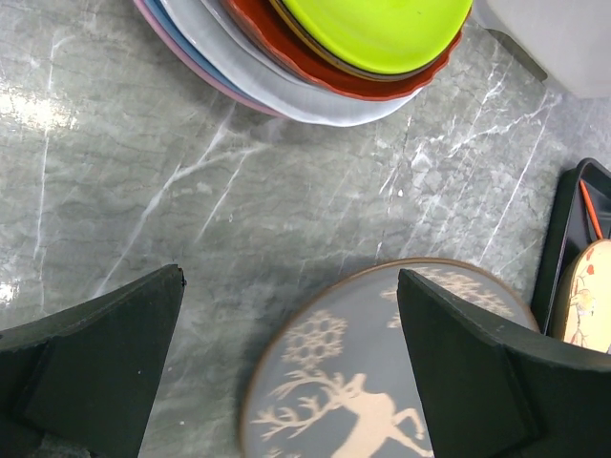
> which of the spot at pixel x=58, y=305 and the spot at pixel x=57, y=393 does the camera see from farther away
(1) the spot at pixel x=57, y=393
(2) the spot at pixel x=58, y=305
(2) the spot at pixel x=58, y=305
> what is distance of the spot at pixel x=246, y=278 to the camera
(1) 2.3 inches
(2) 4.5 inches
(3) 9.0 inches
(3) 9.0 inches
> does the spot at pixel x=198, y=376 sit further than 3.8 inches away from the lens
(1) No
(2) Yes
(2) Yes
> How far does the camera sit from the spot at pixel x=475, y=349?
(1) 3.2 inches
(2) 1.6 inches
(1) 3.2 inches
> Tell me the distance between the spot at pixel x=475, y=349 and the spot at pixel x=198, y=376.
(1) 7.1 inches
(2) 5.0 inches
(1) 7.1 inches
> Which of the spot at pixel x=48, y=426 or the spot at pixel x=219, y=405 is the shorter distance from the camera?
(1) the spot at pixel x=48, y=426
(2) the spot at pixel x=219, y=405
(1) the spot at pixel x=48, y=426
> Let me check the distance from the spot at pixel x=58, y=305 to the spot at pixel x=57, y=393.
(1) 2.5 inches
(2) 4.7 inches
(2) 4.7 inches
